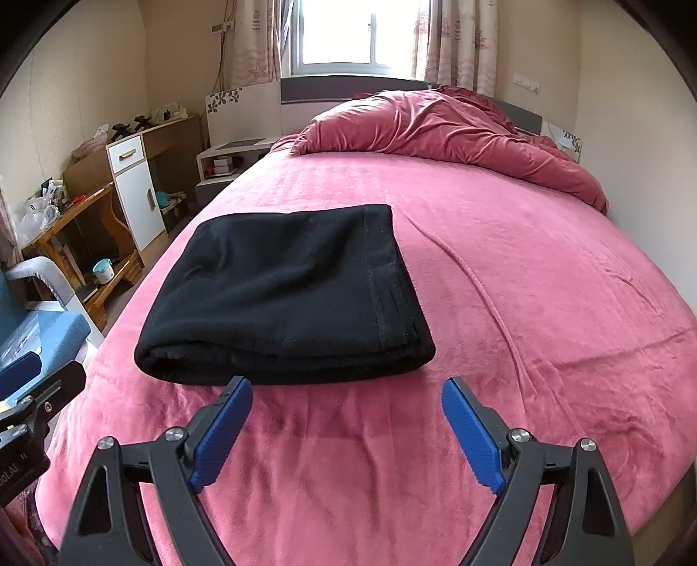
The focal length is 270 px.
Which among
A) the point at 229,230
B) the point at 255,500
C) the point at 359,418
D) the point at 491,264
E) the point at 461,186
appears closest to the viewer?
the point at 255,500

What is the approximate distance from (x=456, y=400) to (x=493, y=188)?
88.1 cm

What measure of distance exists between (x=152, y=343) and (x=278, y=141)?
149.7 centimetres

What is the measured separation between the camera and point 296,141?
38.03 inches

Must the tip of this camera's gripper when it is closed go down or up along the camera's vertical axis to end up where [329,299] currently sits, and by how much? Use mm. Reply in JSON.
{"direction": "up", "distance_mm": 41}

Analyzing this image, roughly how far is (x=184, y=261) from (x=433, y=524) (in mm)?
387

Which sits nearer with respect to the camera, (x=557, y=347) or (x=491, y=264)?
(x=557, y=347)

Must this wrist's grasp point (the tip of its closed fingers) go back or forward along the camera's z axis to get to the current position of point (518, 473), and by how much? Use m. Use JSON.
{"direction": "back", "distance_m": 0.078}

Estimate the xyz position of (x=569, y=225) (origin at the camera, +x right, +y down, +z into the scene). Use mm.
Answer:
(704, -250, 598)

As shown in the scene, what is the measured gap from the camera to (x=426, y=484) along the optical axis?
0.184 meters

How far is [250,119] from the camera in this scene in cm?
145.6

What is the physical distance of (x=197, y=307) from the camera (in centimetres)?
23.4

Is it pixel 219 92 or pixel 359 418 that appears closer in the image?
pixel 359 418

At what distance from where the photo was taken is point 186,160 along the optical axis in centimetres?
160.3

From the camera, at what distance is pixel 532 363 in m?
0.257

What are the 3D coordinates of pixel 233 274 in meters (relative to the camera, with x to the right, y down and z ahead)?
(-0.125, -0.033, 0.279)

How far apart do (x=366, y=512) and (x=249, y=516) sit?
9.7cm

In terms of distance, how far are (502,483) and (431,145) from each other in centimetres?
114.6

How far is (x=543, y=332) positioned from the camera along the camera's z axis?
0.290m

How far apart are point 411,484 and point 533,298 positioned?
12.71 inches

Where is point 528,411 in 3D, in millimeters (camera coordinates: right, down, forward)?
(192, 113, 219)

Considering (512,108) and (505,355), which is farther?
(512,108)

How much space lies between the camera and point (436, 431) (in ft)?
0.721

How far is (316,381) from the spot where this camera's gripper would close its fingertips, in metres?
0.132

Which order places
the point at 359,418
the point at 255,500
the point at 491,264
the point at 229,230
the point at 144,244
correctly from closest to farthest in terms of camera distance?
the point at 255,500
the point at 359,418
the point at 229,230
the point at 491,264
the point at 144,244

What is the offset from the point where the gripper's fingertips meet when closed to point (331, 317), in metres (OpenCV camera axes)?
(-0.013, -0.026, 0.095)

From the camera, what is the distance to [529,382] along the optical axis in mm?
242
